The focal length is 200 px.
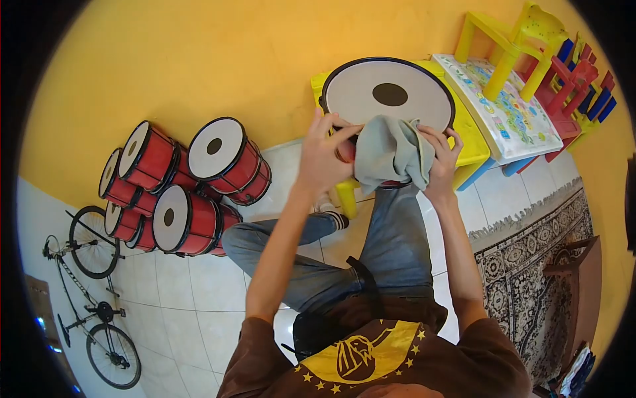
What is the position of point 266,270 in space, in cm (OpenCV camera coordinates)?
(-10.7, 11.3, 32.5)

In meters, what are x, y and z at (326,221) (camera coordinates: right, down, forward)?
(-0.013, 0.062, 0.758)

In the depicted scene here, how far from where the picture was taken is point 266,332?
277mm

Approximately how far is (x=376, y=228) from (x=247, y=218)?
63.8cm

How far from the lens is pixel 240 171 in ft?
2.41

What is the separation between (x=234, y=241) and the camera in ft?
1.79

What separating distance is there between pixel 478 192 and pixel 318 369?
3.200ft

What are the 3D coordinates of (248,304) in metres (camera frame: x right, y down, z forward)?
(-0.147, 0.183, 0.318)

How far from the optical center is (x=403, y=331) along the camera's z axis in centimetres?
25.9

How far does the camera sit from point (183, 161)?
25.00 inches

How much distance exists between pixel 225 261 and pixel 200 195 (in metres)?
0.35

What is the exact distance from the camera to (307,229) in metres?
0.72

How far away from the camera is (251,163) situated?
77.3 centimetres

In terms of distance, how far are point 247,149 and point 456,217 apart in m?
0.74

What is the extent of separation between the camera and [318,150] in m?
0.30

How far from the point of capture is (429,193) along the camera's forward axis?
319mm

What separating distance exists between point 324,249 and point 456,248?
604mm
